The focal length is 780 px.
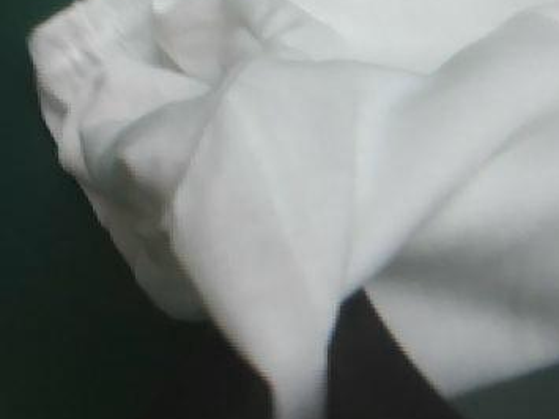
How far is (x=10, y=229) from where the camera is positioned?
274 mm

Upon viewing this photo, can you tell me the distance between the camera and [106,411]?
270mm

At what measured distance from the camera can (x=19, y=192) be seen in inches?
10.83

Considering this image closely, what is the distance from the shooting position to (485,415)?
10.54 inches

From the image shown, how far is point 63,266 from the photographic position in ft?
0.895

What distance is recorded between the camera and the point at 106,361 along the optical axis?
0.887ft

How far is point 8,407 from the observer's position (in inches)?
10.55

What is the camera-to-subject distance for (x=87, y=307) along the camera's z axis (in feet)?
0.891

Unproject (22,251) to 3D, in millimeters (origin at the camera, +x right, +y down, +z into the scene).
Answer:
(-88, 14, 273)

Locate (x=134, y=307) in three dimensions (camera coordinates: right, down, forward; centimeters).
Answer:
(-4.9, 3.3, 27.1)

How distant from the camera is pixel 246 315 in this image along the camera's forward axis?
99mm
